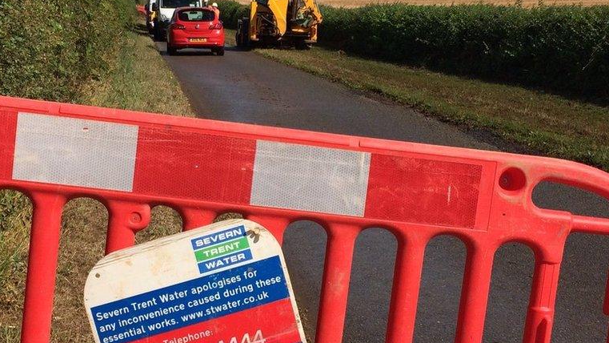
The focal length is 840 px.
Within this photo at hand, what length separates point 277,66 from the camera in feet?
79.4

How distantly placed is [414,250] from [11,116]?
56.1 inches

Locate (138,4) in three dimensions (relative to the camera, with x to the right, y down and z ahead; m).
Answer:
(-12.29, -12.38, 62.17)

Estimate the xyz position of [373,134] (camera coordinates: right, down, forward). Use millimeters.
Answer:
(992, -537, 12091)

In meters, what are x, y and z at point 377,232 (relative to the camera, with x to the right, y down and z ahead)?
(0.60, 0.51, 6.97)

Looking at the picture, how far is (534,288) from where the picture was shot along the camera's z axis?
9.81 ft

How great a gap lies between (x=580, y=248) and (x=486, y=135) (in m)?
5.26

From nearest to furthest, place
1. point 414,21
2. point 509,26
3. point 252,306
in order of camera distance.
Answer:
point 252,306, point 509,26, point 414,21

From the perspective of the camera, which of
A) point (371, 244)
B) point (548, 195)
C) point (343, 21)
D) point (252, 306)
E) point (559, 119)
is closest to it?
point (252, 306)

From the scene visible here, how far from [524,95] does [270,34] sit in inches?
549

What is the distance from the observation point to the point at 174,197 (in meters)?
2.80

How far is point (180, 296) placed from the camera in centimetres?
272

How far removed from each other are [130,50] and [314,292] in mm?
17474

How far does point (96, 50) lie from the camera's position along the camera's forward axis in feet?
40.0

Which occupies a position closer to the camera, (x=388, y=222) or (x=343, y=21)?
(x=388, y=222)

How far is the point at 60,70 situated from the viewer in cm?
742

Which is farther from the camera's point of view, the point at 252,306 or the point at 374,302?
the point at 374,302

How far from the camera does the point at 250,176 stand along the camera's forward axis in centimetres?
280

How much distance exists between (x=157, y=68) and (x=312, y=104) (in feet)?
19.6

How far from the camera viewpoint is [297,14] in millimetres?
29023

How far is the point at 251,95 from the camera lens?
1659 centimetres

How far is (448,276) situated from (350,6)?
4490 cm

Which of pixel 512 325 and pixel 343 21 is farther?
pixel 343 21
